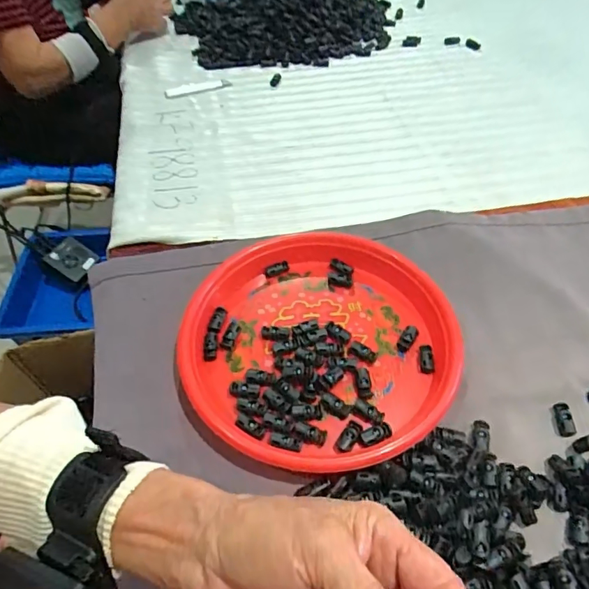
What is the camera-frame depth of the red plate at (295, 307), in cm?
45.0
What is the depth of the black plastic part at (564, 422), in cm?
40.8
